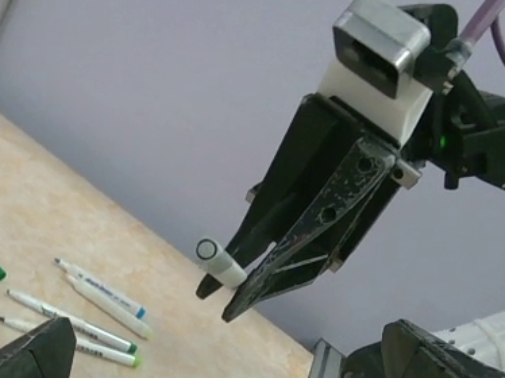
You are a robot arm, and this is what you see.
Should the hand be moved left or right to match up with the white pen @ (x=22, y=297)?
[A] left [B] right
-> [A]
How far in front of the tool tip does the white pen @ (x=22, y=297) sit along the approach axis, ignoring sideways offset?
[A] 40 centimetres [B] 20 centimetres
-> [B]
